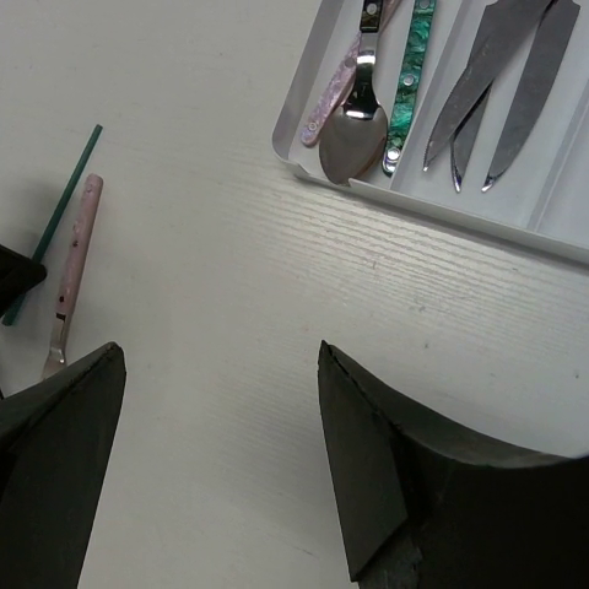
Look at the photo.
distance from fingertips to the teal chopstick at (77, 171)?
30.6 cm.
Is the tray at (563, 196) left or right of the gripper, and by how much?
Right by 19.0 cm.
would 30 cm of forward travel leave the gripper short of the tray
Nope.
